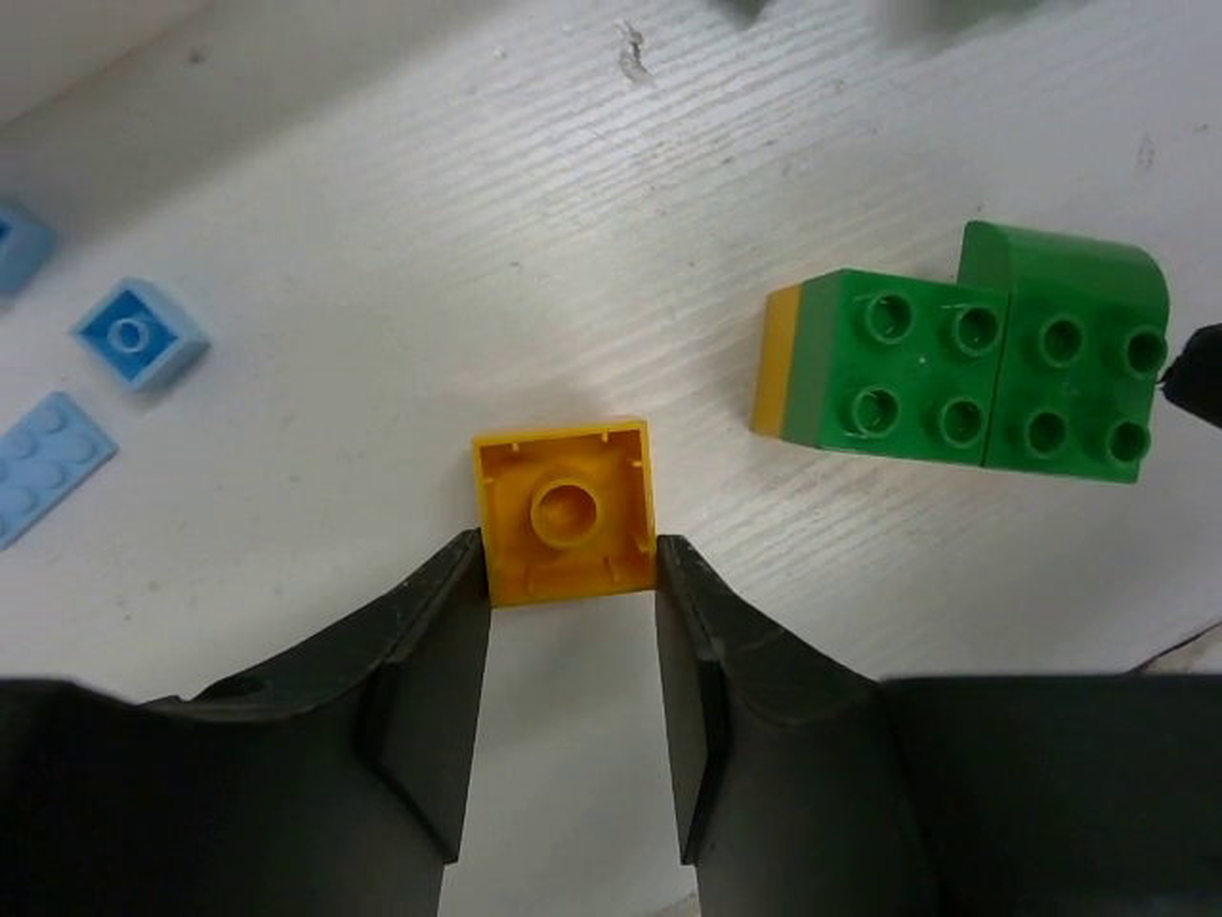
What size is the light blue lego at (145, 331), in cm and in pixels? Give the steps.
Actual size ≈ 1.7 cm
Endpoints: (109, 368), (174, 303)
Size in pixels = √((174 - 109)² + (368 - 303)²) = 92 px
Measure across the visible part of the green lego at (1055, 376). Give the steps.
Actual size ≈ 4.5 cm
Endpoints: (1044, 473), (1071, 238)
Size in pixels = √((1071 - 1044)² + (473 - 238)²) = 237 px
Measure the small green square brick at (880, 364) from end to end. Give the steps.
Actual size ≈ 3.5 cm
Endpoints: (793, 352), (994, 380)
Size in pixels = √((994 - 793)² + (380 - 352)²) = 203 px
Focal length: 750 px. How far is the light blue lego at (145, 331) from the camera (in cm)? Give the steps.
Distance from the camera = focal length · actual size / size in pixels = 750 · 1.7 / 92 = 13.9 cm
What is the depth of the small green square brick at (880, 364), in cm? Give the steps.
Distance from the camera = focal length · actual size / size in pixels = 750 · 3.5 / 203 = 12.9 cm
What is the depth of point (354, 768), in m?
0.067
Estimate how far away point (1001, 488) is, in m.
0.176
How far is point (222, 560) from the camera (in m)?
0.157
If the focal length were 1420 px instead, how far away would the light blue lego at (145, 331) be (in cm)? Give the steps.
Distance from the camera = focal length · actual size / size in pixels = 1420 · 1.7 / 92 = 26.2 cm
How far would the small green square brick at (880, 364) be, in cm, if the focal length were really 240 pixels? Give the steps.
Distance from the camera = focal length · actual size / size in pixels = 240 · 3.5 / 203 = 4.1 cm
